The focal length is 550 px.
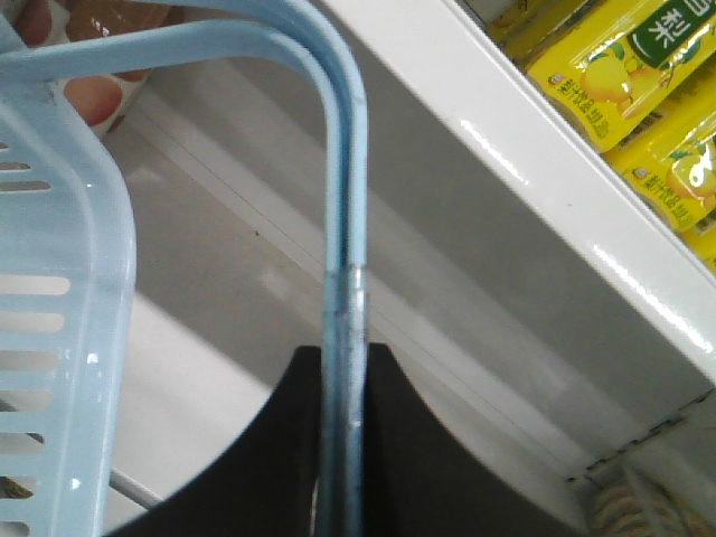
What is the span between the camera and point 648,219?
0.728 feet

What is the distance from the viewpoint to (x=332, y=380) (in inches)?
3.89

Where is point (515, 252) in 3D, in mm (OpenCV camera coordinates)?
(173, 8, 567)

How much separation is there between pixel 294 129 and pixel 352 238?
1.432ft

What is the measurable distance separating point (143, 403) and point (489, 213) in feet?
1.161

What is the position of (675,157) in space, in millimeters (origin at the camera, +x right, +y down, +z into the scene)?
(174, -46, 295)

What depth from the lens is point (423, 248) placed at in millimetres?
584

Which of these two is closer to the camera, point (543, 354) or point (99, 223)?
point (99, 223)

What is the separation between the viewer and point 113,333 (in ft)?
0.756

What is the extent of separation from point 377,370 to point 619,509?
2.314ft

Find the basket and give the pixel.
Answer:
[56, 281]

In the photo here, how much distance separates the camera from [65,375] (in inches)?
8.83

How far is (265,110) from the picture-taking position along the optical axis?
0.520m

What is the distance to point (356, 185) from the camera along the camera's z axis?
10.8 cm

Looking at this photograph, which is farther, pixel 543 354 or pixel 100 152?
pixel 543 354

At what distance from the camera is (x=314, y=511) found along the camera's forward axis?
9.6cm

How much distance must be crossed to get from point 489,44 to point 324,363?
140 millimetres

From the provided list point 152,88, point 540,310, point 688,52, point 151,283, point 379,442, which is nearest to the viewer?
point 379,442
